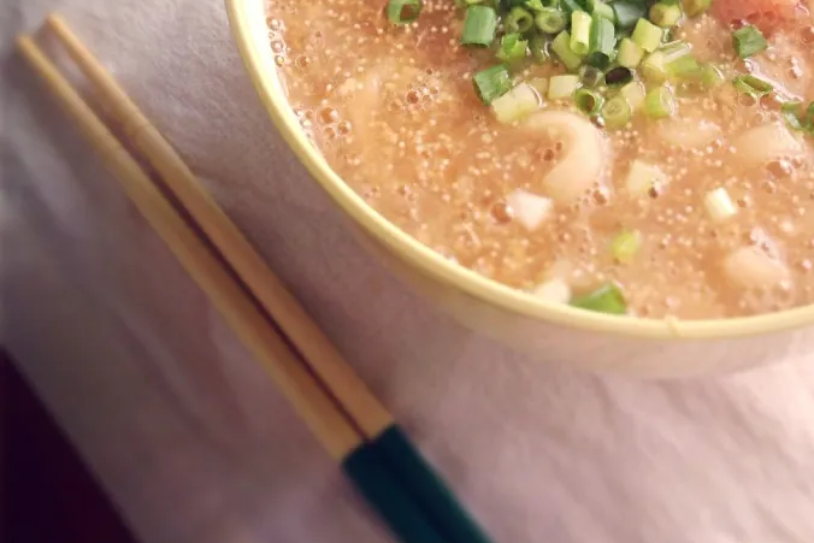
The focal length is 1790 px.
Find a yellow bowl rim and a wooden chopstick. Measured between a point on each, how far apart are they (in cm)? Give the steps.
Yellow bowl rim: at (601, 320), depth ≈ 29.7 cm
Wooden chopstick: at (229, 242), depth ≈ 36.4 cm
Difference in the image plane ≈ 7.5 cm
Depth difference = 36.4 − 29.7 = 6.7 cm
Total distance = √(difference in the image plane² + depth difference²) = √(7.5² + 6.7²) = 10.1 cm
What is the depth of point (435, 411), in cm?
35.5
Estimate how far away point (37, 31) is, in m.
0.396
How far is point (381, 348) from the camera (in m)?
0.360
